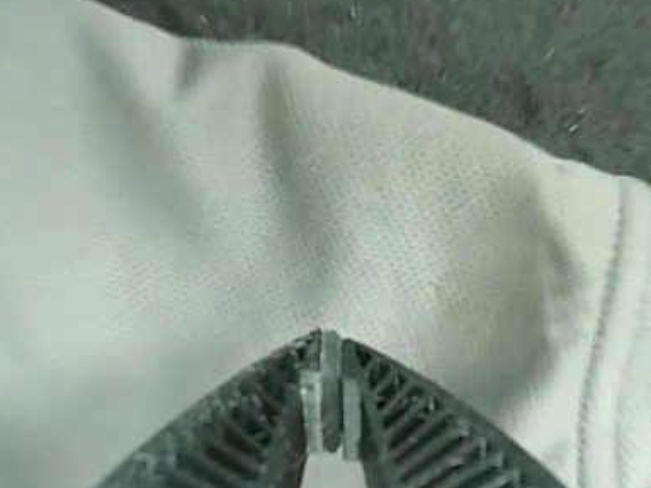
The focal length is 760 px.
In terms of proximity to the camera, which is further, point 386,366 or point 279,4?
point 279,4

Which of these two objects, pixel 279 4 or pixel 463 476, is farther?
pixel 279 4

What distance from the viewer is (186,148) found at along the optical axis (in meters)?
0.154

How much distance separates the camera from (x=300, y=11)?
0.160m

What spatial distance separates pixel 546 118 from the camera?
16.0cm

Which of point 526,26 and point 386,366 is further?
point 526,26

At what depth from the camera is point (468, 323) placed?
0.494 ft

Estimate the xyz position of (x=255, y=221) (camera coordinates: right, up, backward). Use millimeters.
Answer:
(-14, 4, -153)

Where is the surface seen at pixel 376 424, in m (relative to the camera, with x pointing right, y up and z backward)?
(0.007, -0.025, -0.107)

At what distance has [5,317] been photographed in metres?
0.163

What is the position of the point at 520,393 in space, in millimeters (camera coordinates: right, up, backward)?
(38, -29, -147)

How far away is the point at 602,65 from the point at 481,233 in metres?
0.047

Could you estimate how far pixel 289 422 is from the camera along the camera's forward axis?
0.366ft

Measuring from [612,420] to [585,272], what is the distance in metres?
0.031

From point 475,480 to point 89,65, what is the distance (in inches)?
4.34

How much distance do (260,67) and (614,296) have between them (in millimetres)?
83

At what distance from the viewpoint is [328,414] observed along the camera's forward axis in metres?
0.124

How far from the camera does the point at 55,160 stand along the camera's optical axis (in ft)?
0.524

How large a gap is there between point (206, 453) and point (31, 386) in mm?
76

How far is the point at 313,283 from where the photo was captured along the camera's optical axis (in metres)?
0.151

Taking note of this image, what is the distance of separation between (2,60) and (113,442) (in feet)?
0.262
